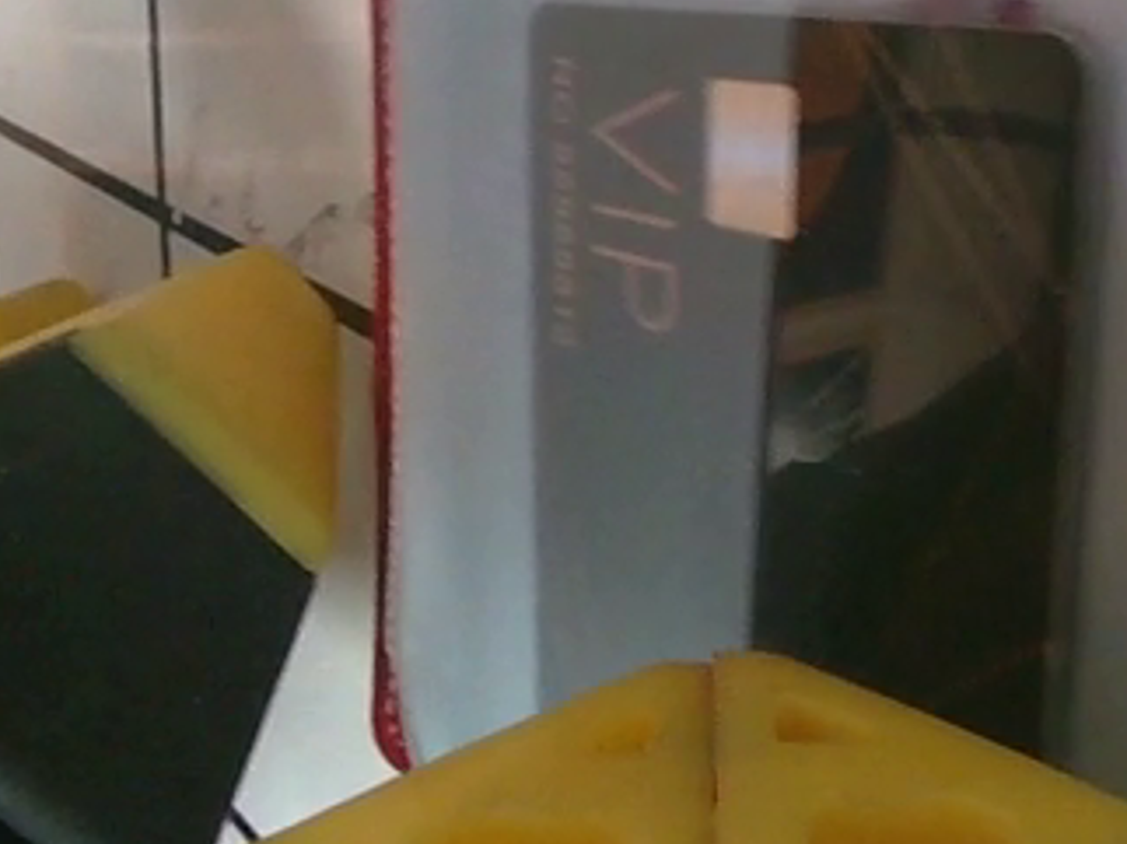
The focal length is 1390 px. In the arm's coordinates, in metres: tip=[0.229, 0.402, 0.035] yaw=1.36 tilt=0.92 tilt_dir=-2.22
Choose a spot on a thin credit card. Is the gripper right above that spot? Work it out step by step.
Thin credit card: at (803, 218)
Spot straight below the gripper: (869, 667)
Gap right in the image: about -0.004 m
Gap up in the image: about 0.033 m
Image right, in the arm's axes = (cos(yaw), sin(yaw)) = (cos(1.36), sin(1.36)) = (0.209, 0.978)
Image up, in the arm's axes = (-sin(yaw), cos(yaw)) = (-0.978, 0.209)
Move = gap right * image right + gap up * image up = -0.004 * (0.209, 0.978) + 0.033 * (-0.978, 0.209) = (-0.033, 0.003) m
Goal = tip + move = (0.229, 0.402) + (-0.033, 0.003) = (0.196, 0.405) m
Distance to move = sqrt((-0.033)^2 + 0.003^2) = 0.033 m
Lined up (within 0.02 m)? 0.033 >= 0.02, so no
